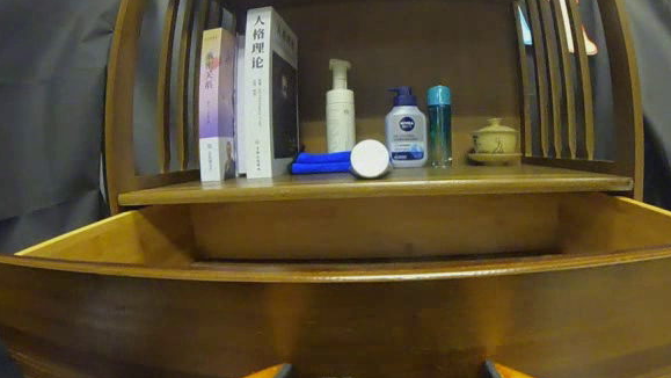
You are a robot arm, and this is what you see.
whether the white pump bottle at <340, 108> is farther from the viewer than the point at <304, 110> No.
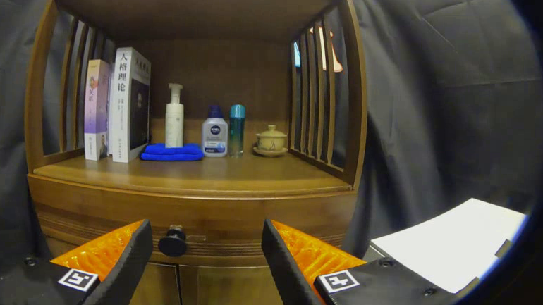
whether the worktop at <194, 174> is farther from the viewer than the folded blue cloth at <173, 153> No.
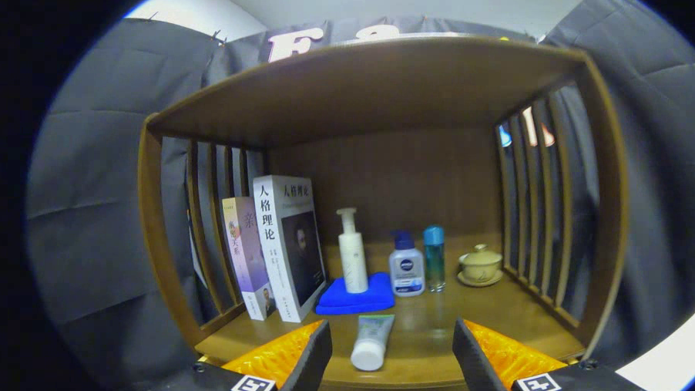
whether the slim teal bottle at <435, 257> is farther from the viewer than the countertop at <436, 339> Yes.
